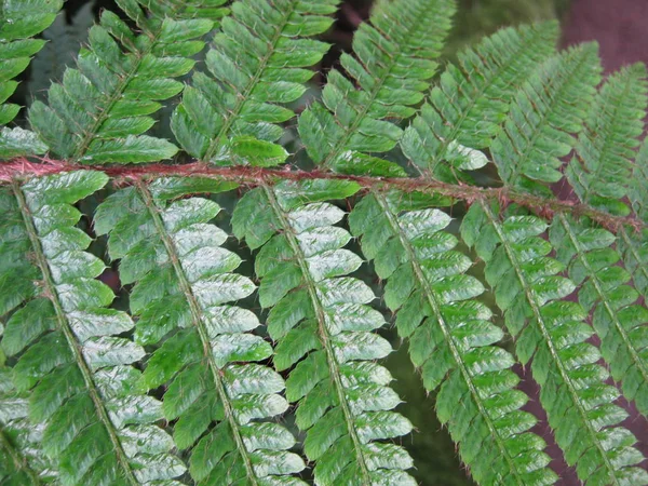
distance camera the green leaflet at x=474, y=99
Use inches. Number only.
7.5
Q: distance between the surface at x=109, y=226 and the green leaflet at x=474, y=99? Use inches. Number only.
3.4
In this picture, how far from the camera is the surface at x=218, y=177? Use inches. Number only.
7.0
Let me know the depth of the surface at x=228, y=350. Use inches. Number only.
6.6
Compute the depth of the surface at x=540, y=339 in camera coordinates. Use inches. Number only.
7.1
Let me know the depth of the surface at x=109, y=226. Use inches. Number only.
6.8
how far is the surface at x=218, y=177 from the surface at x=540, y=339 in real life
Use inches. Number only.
3.1
